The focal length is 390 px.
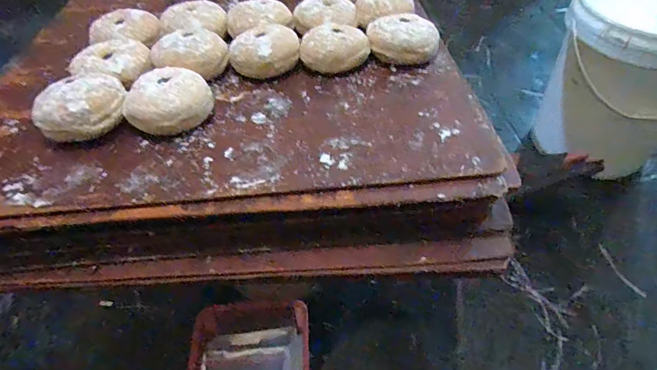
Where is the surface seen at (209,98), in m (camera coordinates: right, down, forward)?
(-0.127, -0.092, 0.413)

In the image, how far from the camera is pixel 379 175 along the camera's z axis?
365 millimetres

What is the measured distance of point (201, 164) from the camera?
1.249 ft

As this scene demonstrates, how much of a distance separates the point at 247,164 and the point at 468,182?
0.21 meters

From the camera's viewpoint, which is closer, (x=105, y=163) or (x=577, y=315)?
(x=105, y=163)

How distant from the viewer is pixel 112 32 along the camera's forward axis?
499mm

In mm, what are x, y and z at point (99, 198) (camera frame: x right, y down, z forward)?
(-210, 12, 357)

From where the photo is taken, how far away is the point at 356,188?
356 millimetres

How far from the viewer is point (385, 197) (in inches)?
13.88

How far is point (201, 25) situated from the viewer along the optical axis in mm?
509

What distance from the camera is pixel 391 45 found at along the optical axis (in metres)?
0.48

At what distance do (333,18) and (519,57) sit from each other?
1050 mm

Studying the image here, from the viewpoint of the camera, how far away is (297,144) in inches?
15.57

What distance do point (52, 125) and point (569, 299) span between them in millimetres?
861

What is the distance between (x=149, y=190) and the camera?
35.9 centimetres

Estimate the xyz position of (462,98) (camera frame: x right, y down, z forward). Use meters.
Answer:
(0.154, -0.099, 0.448)

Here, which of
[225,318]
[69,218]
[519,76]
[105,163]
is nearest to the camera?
[69,218]

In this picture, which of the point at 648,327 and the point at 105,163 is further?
the point at 648,327

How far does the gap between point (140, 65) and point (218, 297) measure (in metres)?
0.39

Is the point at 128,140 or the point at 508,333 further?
the point at 508,333

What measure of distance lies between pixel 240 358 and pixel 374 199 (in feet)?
1.52

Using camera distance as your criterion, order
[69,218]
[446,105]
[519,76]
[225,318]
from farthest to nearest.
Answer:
[519,76] → [225,318] → [446,105] → [69,218]

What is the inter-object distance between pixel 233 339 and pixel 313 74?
46.4 cm
